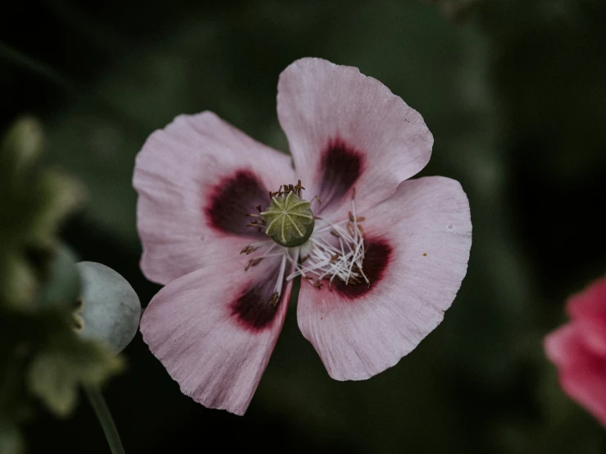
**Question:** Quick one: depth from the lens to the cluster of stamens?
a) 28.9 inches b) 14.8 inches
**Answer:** b

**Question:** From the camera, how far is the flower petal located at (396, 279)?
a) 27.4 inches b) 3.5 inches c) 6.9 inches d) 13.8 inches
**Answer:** d

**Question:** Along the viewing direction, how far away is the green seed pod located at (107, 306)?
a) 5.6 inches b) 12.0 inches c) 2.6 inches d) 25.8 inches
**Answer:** b

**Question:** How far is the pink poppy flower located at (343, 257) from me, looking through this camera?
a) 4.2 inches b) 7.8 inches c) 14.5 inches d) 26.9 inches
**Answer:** c

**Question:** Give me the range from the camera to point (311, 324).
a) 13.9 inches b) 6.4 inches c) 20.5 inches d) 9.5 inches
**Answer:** a

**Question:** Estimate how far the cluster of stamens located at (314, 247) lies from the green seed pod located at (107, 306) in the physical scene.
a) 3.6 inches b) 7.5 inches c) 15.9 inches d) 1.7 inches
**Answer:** a

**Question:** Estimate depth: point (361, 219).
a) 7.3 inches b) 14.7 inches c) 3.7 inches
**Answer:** b

